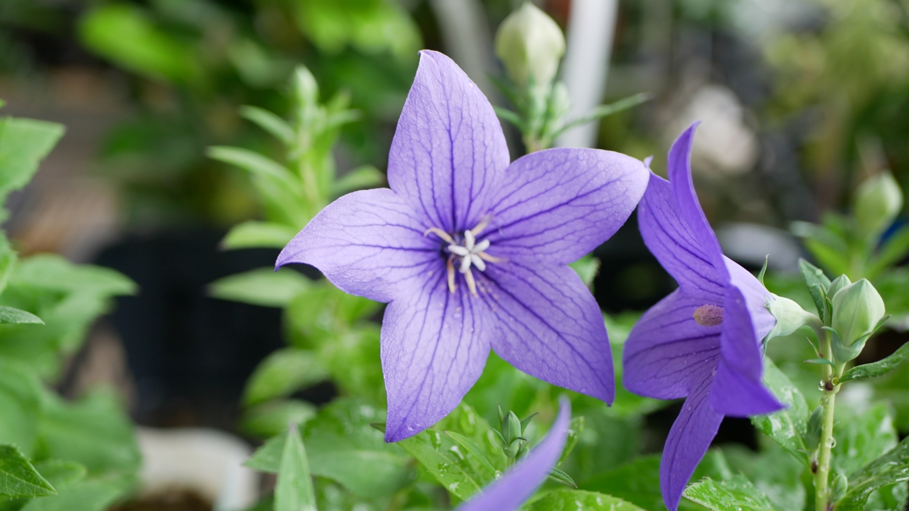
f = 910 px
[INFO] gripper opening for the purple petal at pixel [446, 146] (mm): 19
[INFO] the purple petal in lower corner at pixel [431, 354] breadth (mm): 17
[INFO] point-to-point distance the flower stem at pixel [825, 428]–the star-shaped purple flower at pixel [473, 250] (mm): 66
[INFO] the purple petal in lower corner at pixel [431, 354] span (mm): 28
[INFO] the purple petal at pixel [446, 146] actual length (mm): 30
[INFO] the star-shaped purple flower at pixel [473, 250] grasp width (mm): 60
